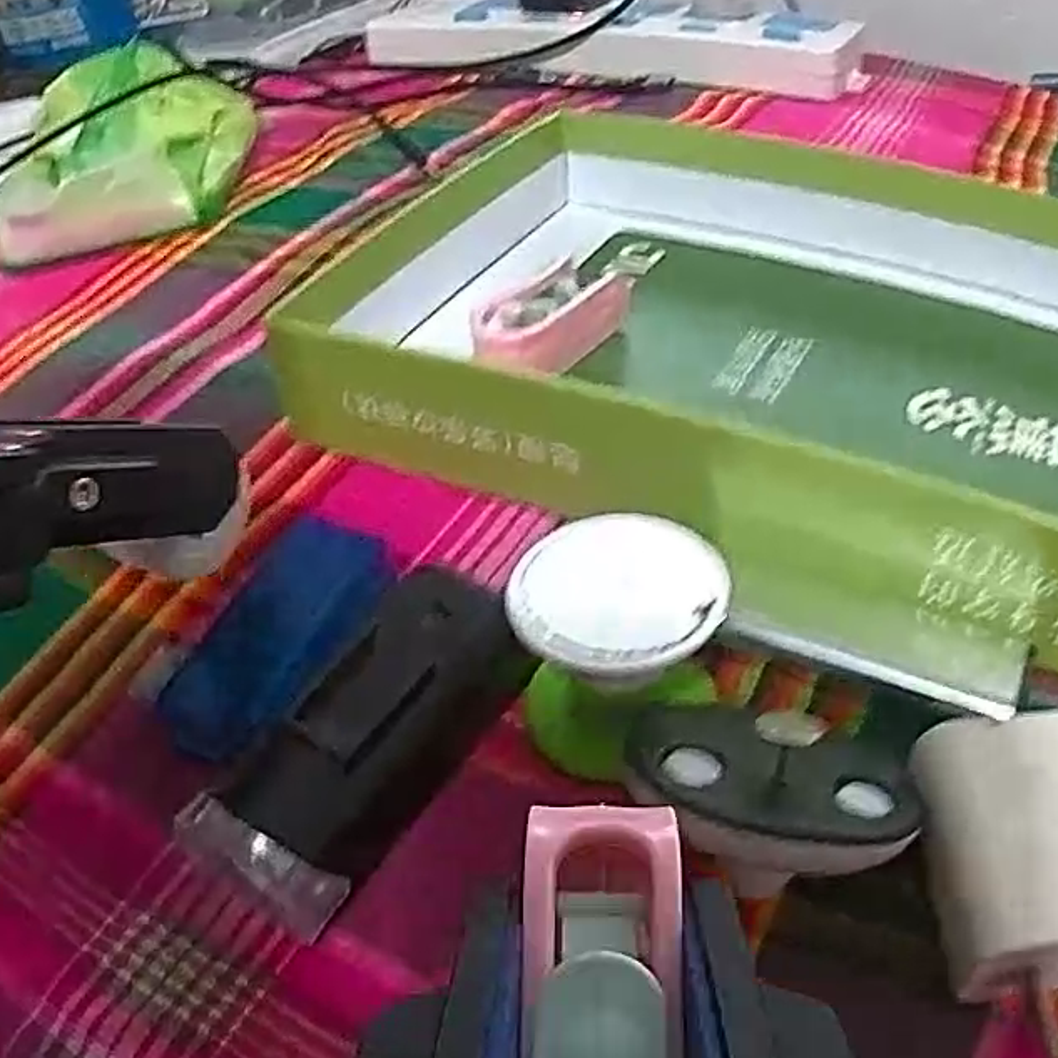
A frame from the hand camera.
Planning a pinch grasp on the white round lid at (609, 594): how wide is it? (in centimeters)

3.4 cm

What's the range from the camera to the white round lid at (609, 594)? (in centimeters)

15.7 cm

